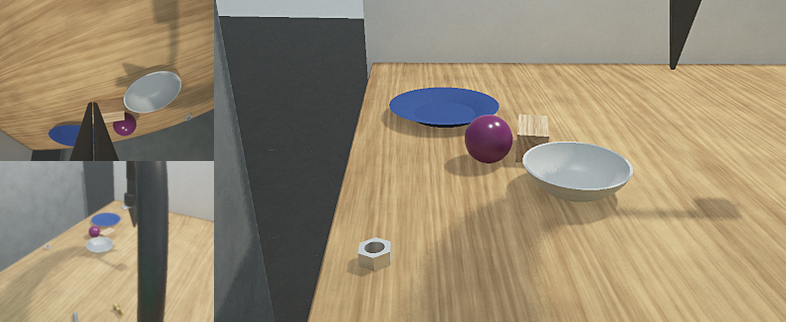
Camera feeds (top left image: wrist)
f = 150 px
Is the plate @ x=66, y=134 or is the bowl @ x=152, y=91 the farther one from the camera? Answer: plate
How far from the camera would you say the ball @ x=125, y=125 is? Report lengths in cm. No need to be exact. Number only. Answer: 32
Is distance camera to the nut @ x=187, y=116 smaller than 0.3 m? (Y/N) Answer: N
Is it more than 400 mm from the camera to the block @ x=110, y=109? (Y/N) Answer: N
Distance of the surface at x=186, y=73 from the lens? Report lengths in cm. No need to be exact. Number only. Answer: 29
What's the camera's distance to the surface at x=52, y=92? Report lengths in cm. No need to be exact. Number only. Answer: 29
